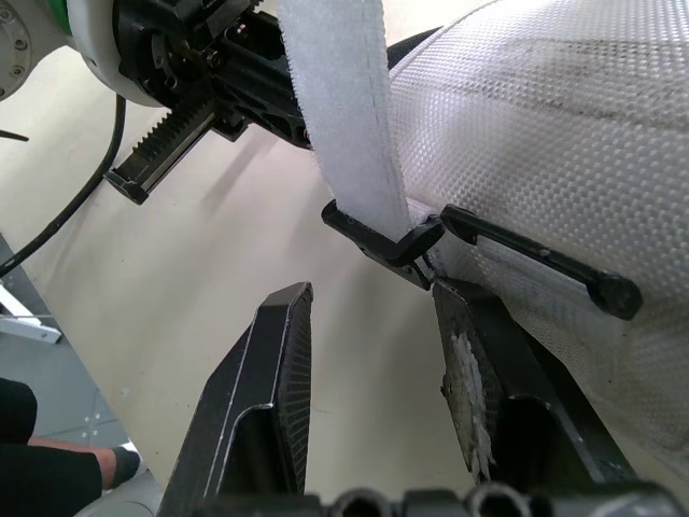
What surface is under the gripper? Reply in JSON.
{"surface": "table", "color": "beige"}
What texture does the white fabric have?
A bumpy woven mesh
Work out how far point (x=341, y=180) is from the camera's viewpoint. Use a full sentence.
The distance from the camera to point (x=341, y=180) is 8.8 cm.
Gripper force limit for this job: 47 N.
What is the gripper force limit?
The gripper force limit is 47 N.
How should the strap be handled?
Grip it firmly, pull gently
